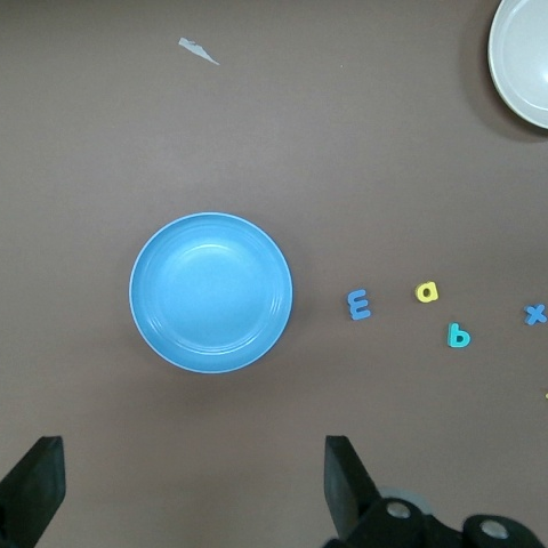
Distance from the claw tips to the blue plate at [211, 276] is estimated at 39.3cm.
